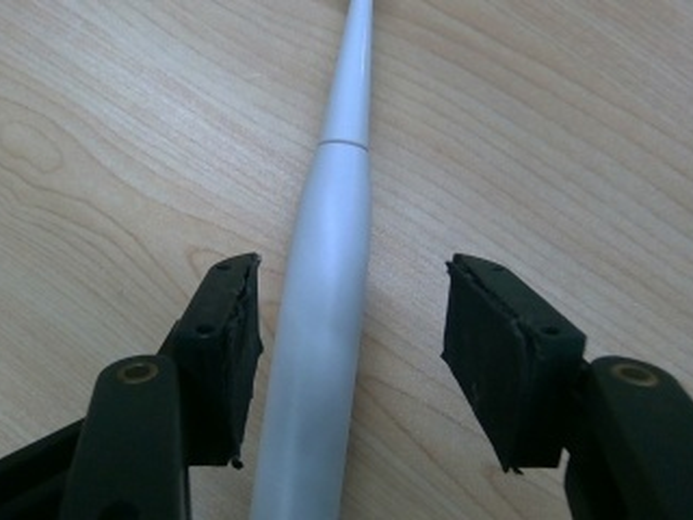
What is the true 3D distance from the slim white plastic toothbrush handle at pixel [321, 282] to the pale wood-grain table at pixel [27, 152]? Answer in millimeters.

110 mm

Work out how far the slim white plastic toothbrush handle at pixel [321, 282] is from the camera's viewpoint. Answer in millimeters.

132 mm

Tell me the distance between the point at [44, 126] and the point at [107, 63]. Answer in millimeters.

30 mm

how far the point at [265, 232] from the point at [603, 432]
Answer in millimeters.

112 mm

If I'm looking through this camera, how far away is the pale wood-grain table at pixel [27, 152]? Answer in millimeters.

149 mm

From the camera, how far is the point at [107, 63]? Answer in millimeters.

154 mm

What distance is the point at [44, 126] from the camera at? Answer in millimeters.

151 mm

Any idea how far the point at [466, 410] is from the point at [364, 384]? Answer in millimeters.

33 mm

